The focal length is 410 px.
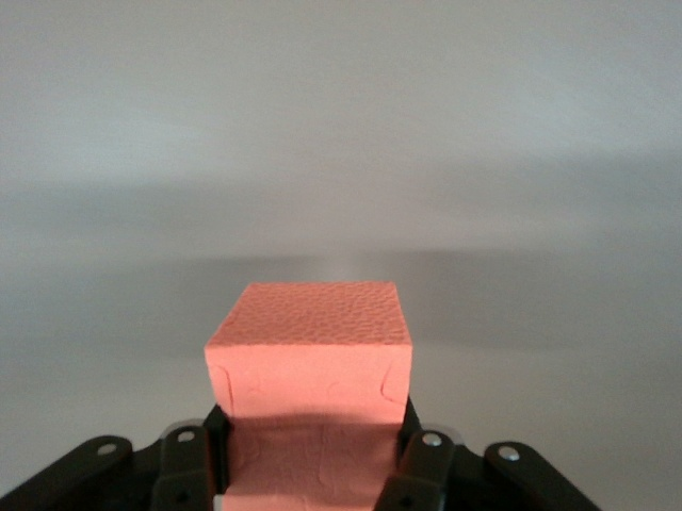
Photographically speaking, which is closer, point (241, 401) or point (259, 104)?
point (241, 401)

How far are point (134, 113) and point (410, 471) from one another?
0.854ft

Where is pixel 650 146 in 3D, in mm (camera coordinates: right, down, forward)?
(185, -69, 248)

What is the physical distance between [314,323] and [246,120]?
17.0 centimetres

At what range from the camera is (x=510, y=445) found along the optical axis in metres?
0.109

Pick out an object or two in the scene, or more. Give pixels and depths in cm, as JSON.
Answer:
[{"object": "orange block", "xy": [308, 350], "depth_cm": 12.0}]

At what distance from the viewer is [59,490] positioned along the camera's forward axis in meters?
0.093

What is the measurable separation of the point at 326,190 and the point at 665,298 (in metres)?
0.234

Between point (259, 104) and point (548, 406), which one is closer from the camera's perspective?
point (259, 104)

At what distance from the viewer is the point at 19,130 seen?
264 millimetres

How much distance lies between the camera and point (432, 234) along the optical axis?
267 millimetres

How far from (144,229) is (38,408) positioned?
171mm

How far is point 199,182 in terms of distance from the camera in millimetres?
266

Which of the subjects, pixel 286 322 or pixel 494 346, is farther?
pixel 494 346

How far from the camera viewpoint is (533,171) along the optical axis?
255 mm

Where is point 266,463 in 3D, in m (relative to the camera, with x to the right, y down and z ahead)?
(-0.024, 0.064, 0.130)

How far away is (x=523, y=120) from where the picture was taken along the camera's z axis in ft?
0.813

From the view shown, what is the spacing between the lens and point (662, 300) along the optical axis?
0.886ft
